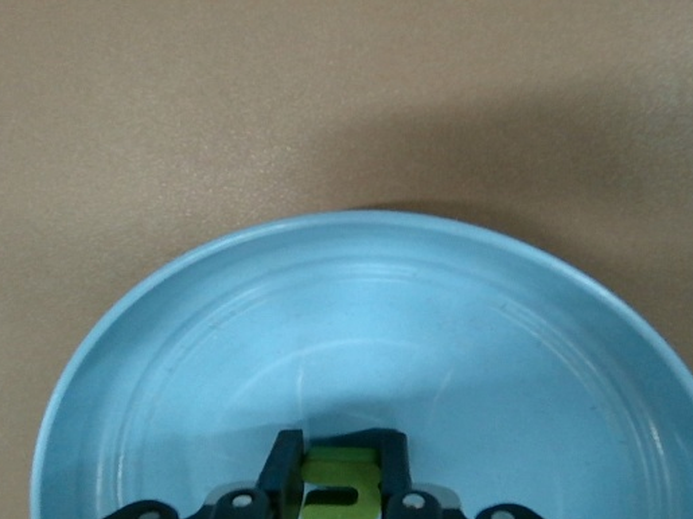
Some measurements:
The distance from the camera to the green letter at x=341, y=488 is 14.8 centimeters.
The distance from the camera to the blue plate at x=207, y=359 is 16.1 centimeters.
The distance from the camera to pixel x=467, y=62 is 14.3 centimeters.
